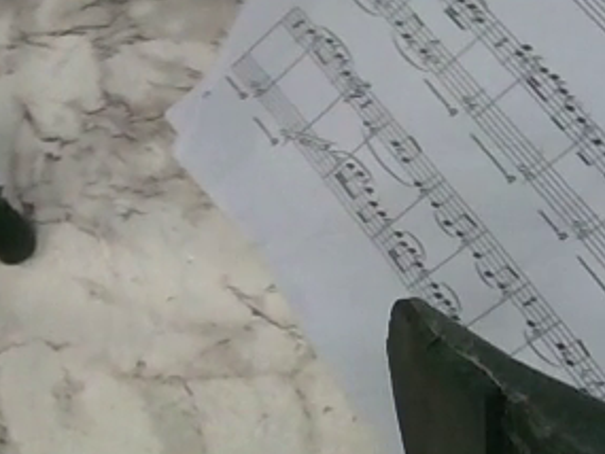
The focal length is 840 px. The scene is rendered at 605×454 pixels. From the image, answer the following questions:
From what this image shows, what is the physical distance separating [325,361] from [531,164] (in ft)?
0.281

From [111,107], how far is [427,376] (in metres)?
0.204

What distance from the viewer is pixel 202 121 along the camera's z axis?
11.07 inches

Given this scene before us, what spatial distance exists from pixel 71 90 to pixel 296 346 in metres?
0.129

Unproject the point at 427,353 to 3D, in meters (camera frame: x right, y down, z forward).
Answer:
(0.018, 0.018, 0.124)

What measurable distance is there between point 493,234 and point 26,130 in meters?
0.181

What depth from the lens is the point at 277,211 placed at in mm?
270

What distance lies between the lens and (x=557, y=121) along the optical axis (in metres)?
0.236

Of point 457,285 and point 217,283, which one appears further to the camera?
point 217,283

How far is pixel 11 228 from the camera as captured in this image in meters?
0.297

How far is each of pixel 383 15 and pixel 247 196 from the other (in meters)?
0.071

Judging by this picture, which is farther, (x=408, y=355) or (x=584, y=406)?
(x=408, y=355)

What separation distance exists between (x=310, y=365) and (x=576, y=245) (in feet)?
0.288

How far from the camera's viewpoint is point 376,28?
0.256 metres

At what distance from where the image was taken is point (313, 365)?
0.875ft

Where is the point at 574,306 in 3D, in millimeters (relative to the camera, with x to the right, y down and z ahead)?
(73, 21, 234)

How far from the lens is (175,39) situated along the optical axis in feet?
0.939

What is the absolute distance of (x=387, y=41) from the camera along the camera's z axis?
25.5cm

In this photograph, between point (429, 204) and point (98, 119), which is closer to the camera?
point (429, 204)

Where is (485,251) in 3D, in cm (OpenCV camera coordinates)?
(5.1, 0.7, 24.4)

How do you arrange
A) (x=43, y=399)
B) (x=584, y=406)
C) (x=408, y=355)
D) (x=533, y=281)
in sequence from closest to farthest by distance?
(x=584, y=406)
(x=408, y=355)
(x=533, y=281)
(x=43, y=399)

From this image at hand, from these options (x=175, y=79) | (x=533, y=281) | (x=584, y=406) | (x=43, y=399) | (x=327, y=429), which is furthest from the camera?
(x=43, y=399)

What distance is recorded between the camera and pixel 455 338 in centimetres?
12.3
